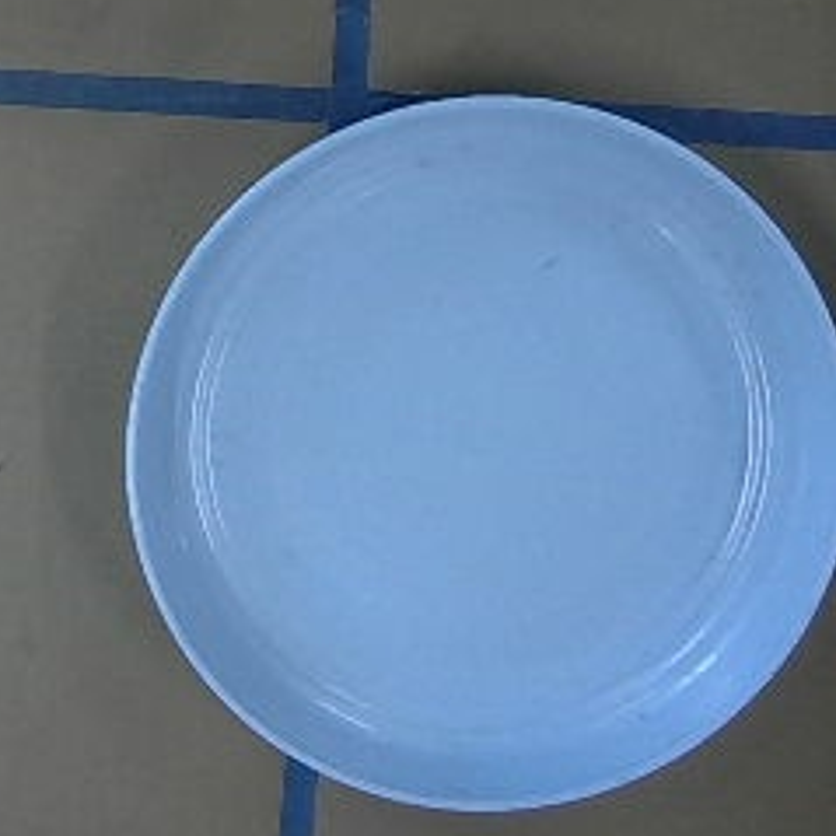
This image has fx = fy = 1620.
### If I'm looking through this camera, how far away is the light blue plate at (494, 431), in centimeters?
approximately 46.7 centimeters

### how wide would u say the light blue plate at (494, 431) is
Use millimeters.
approximately 203 millimeters

